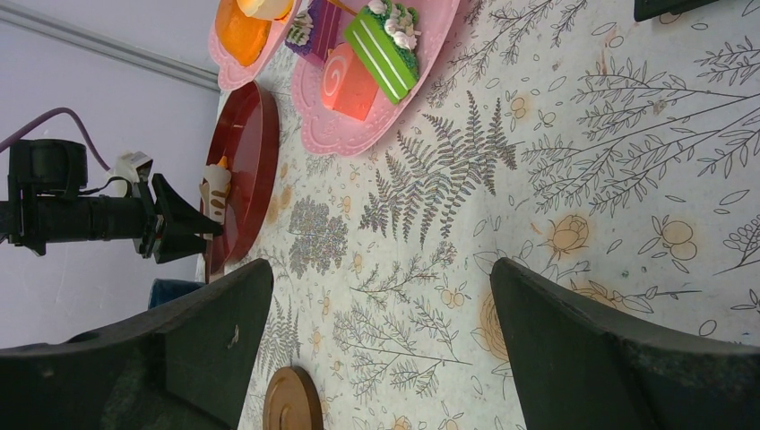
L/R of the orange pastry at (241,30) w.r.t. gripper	left
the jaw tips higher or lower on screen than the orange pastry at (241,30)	lower
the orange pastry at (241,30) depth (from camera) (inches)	11.4
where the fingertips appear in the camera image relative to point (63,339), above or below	above
